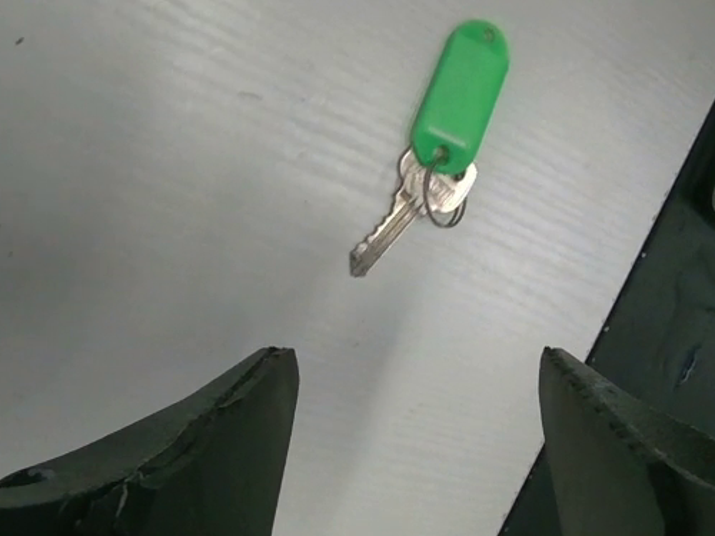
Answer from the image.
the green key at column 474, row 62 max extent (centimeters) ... 5
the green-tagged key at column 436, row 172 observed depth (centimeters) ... 20
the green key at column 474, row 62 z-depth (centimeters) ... 20
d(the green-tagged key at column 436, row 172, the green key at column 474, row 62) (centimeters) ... 4
